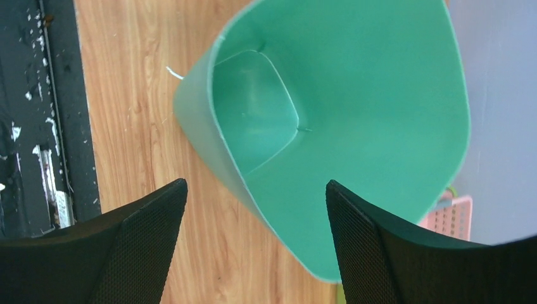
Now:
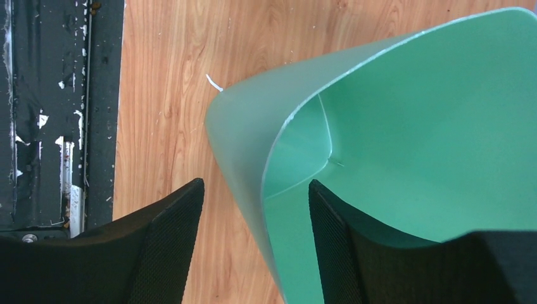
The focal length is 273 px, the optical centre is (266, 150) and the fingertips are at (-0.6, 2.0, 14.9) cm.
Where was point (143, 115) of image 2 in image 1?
[113, 113]
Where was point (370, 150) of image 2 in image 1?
[329, 108]
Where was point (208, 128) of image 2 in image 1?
[177, 116]
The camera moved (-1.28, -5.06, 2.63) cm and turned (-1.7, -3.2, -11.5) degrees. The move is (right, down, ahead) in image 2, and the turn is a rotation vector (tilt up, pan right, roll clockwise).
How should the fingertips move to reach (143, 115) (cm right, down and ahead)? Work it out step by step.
Match in image 1: (113, 113)
Lens distortion: small
Without the rotation = (113, 113) rotated by (1.7, 3.2, 11.5) degrees = (142, 78)
Parallax in y = 78 - 115 = -37 px
Pixels from centre = 78 - 150 = -72 px
Depth = (focal length * move down - pixels from centre * move ahead) / parallax = (273 * (-5.06) - (-72) * 2.63) / (-37) = (-1381.38 - (-189.36)) / (-37) = -1192.02 / (-37) = 32.2 cm
Right of the camera = (x - centre x) * depth / focal length = (143 - 266) * 32.2 / 273 = -14.5 cm
Down from the camera = (y - centre y) * depth / focal length = (115 - 150) * 32.2 / 273 = -4.1 cm
Offset = (right, down, depth) - fingertips = (-14.5, -4.1, 32.2) - (-0.6, 2.0, 14.9) = (-13.9, -6.1, 17.3) cm
Between the fingers? no
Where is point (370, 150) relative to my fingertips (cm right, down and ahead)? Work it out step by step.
Match in image 1: (329, 108)
Lens distortion: small
Without the rotation = (329, 108) rotated by (1.7, 3.2, 11.5) degrees = (354, 114)
Parallax in y = 114 - 150 = -36 px
Pixels from centre = 114 - 150 = -36 px
Depth = (focal length * move down - pixels from centre * move ahead) / parallax = (273 * (-5.06) - (-36) * 2.63) / (-36) = (-1381.38 - (-94.68)) / (-36) = -1286.7 / (-36) = 35.7 cm
Right of the camera = (x - centre x) * depth / focal length = (370 - 266) * 35.7 / 273 = 13.6 cm
Down from the camera = (y - centre y) * depth / focal length = (150 - 150) * 35.7 / 273 = 0.0 cm
Offset = (right, down, depth) - fingertips = (13.6, 0.0, 35.7) - (-0.6, 2.0, 14.9) = (14.2, -2.0, 20.8) cm
Between the fingers? no
